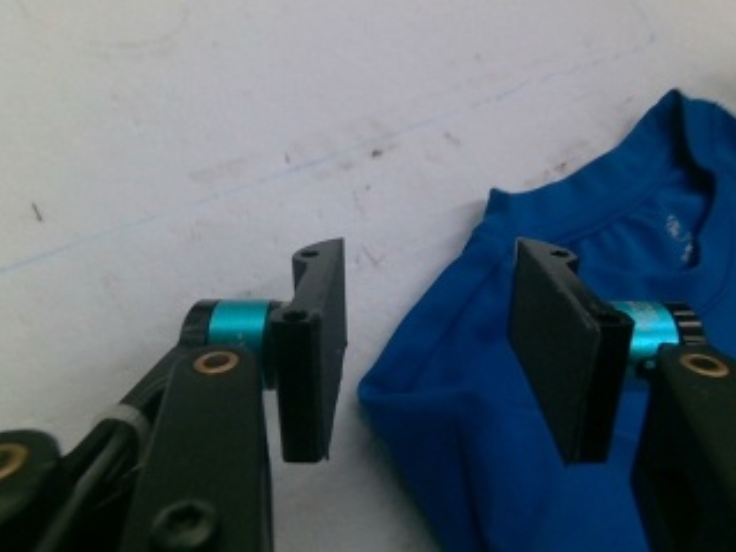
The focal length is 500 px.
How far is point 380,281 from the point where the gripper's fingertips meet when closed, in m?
0.029

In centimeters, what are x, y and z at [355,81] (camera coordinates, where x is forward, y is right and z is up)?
(18.1, -0.5, 7.1)

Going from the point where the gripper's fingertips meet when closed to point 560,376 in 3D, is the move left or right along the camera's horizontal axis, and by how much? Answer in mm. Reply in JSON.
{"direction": "right", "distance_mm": 19}

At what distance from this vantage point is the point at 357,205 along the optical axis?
15.1 centimetres

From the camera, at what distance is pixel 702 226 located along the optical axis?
19.0 cm

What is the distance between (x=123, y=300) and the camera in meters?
0.115

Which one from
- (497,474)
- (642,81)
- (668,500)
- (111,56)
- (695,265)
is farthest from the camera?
(642,81)

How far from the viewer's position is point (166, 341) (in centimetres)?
11.3

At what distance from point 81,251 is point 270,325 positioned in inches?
2.70

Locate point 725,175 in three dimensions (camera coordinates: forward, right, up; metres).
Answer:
(0.211, 0.157, 0.044)

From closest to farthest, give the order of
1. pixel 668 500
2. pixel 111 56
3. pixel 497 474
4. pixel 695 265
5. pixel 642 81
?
pixel 668 500 → pixel 497 474 → pixel 111 56 → pixel 695 265 → pixel 642 81

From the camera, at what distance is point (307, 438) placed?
7.9 centimetres

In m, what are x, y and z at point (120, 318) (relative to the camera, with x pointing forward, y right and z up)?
(0.113, -0.055, -0.010)

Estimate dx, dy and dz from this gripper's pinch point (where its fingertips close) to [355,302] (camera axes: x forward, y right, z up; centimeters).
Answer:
(2.1, -1.8, -0.1)

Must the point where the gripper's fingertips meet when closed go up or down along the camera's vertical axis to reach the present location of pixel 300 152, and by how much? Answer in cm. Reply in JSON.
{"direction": "up", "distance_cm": 4.5}

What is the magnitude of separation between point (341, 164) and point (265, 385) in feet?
0.305

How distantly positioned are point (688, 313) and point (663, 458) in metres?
0.028

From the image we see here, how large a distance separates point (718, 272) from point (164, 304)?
0.619 ft

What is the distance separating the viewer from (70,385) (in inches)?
4.06

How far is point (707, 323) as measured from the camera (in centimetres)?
16.6

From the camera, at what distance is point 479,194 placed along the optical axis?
0.170m

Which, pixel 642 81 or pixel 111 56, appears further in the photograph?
pixel 642 81

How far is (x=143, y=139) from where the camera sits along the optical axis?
0.461 ft

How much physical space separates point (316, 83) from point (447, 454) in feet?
0.424

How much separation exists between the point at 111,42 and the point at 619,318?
16.4cm

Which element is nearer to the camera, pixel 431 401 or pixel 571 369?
pixel 571 369

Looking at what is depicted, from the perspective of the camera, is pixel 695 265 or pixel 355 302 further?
pixel 695 265
